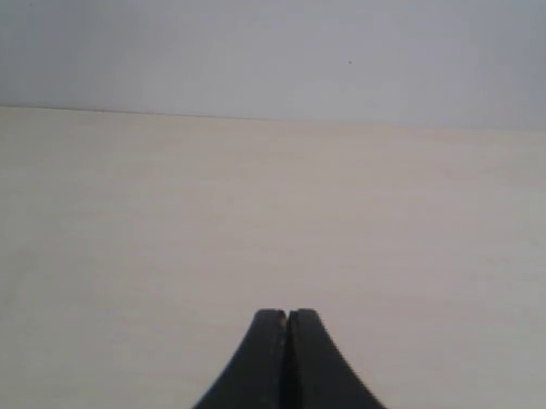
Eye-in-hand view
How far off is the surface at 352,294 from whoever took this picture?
About 16.2 inches.

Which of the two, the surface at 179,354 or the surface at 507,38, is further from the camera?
My answer is the surface at 507,38.

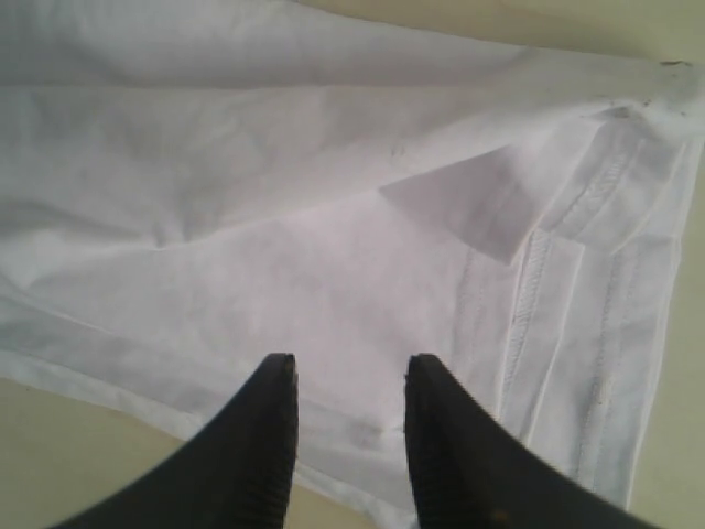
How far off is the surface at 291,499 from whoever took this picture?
About 9.6 inches.

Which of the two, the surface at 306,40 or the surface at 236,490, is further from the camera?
My answer is the surface at 306,40.

